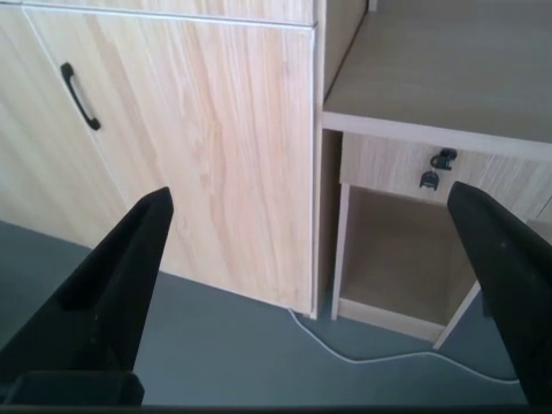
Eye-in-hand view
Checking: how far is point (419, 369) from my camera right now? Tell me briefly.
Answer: The depth of point (419, 369) is 36 in.
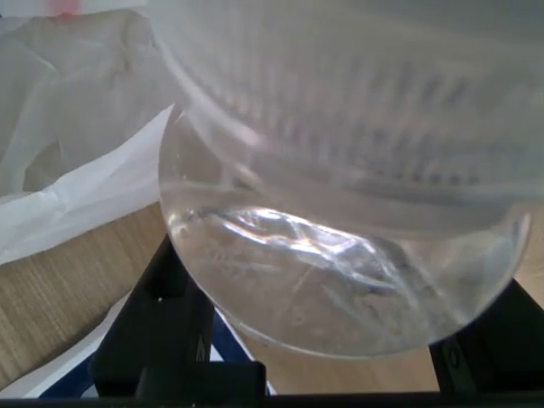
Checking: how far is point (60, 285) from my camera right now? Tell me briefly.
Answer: The depth of point (60, 285) is 8 in.
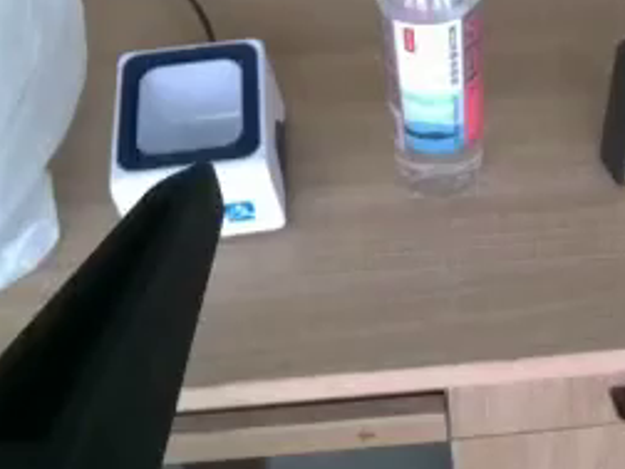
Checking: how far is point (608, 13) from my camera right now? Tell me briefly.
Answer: The depth of point (608, 13) is 24 in.
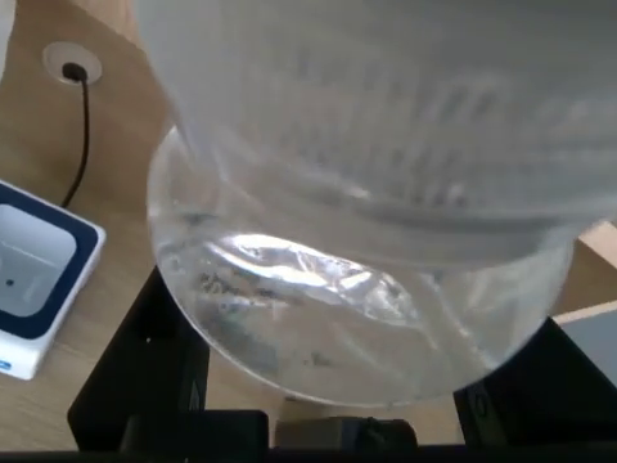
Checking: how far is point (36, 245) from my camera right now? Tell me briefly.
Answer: The depth of point (36, 245) is 11 in.
